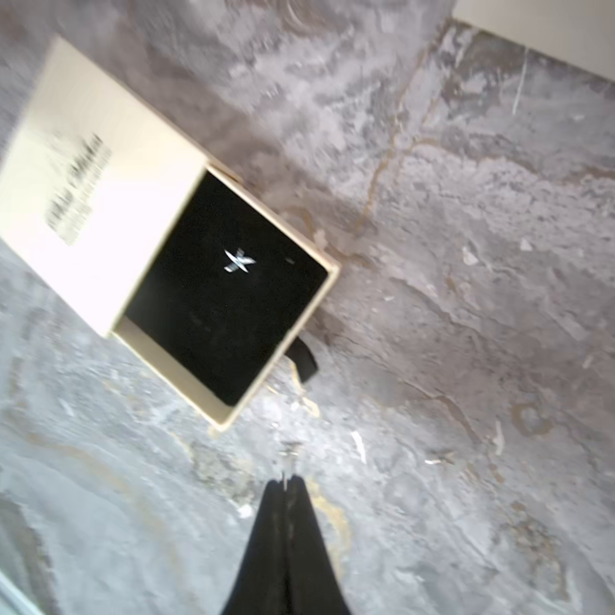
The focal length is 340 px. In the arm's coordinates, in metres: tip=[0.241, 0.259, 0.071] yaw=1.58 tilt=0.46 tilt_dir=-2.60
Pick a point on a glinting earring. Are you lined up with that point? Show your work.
Glinting earring: at (290, 449)
Going straight down, the gripper lands at: (323, 414)
Gap right in the picture: about -0.015 m
Gap up in the picture: about -0.017 m
Picture right, in the arm's axes = (cos(yaw), sin(yaw)) = (cos(1.58), sin(1.58)) = (-0.009, 1.000)
Picture up, in the arm's axes = (-sin(yaw), cos(yaw)) = (-1.000, -0.009)
Move = gap right * picture right + gap up * picture up = -0.015 * (-0.009, 1.000) + (-0.017) * (-1.000, -0.009) = (0.017, -0.015) m
Target = tip + move = (0.241, 0.259) + (0.017, -0.015) = (0.258, 0.244) m
Length of the move = sqrt(0.017^2 + (-0.015)^2) = 0.023 m
Lined up (within 0.02 m)? 0.023 >= 0.02, so no
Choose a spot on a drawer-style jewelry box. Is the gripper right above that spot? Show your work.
Drawer-style jewelry box: at (97, 176)
Going straight down, the gripper lands at: (323, 414)
Gap right in the picture: about -0.083 m
Gap up in the picture: about 0.093 m
Picture right, in the arm's axes = (cos(yaw), sin(yaw)) = (cos(1.58), sin(1.58)) = (-0.009, 1.000)
Picture up, in the arm's axes = (-sin(yaw), cos(yaw)) = (-1.000, -0.009)
Move = gap right * picture right + gap up * picture up = -0.083 * (-0.009, 1.000) + 0.093 * (-1.000, -0.009) = (-0.092, -0.084) m
Target = tip + move = (0.241, 0.259) + (-0.092, -0.084) = (0.149, 0.175) m
Length of the move = sqrt((-0.092)^2 + (-0.084)^2) = 0.125 m
Lined up (within 0.02 m)? 0.125 >= 0.02, so no
